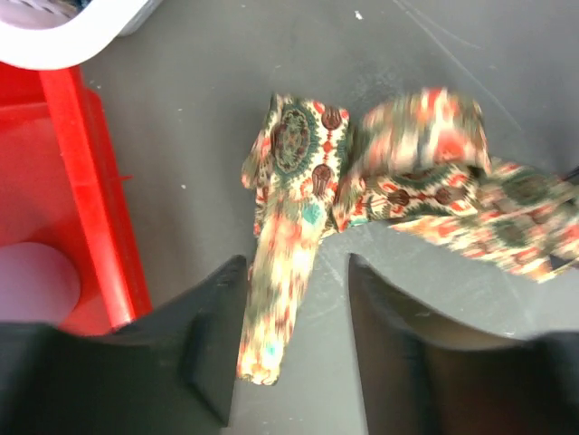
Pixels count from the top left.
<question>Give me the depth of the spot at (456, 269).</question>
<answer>Approx. 28.3 cm</answer>
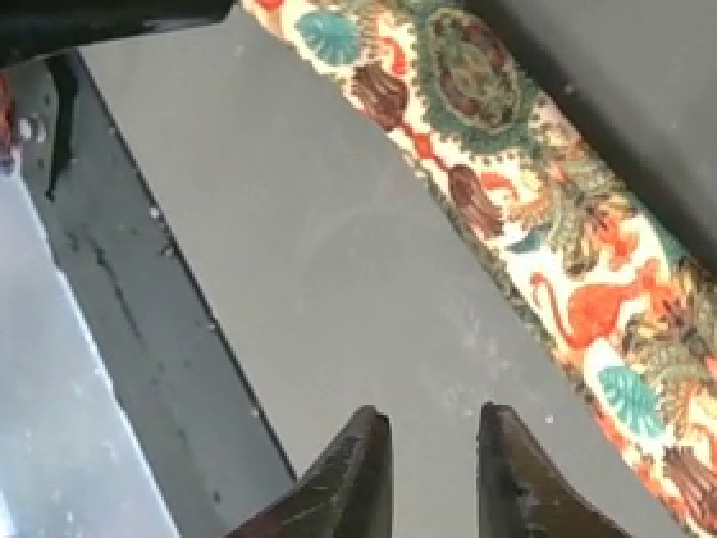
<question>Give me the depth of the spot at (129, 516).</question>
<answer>Approx. 50.2 cm</answer>
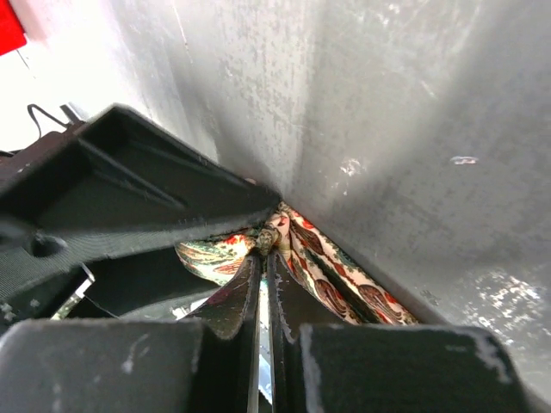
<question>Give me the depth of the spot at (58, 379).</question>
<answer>Approx. 3.1 cm</answer>
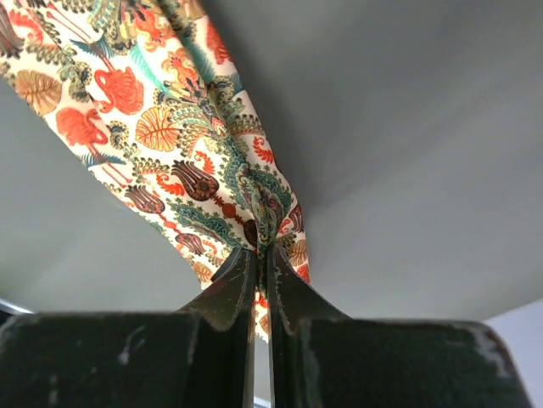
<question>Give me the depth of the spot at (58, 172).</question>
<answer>Approx. 14.0 cm</answer>
